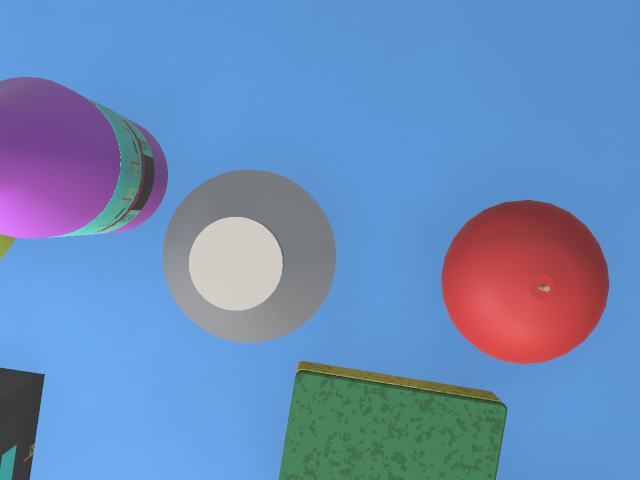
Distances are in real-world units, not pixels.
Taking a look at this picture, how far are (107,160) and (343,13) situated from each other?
0.608 feet

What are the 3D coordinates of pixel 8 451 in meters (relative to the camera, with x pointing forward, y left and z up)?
(0.445, 0.147, -0.100)

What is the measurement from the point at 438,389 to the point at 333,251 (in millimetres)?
141

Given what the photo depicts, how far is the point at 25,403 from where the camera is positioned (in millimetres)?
461

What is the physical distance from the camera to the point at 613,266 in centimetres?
48.8

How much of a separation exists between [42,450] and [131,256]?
0.366ft

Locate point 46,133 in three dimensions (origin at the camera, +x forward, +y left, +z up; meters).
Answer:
(0.315, 0.092, 0.036)

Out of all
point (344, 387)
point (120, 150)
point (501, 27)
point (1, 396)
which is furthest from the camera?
point (501, 27)

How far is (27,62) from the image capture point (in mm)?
485

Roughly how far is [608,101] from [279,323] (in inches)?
9.38

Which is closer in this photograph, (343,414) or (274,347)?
(343,414)

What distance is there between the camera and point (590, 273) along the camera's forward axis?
16.59 inches

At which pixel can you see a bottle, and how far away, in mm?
[249, 256], 300 mm

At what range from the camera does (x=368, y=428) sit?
17.87 inches

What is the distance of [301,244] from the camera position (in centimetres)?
33.4

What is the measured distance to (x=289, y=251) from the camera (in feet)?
1.069

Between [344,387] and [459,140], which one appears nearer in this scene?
[344,387]

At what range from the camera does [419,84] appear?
1.593 ft
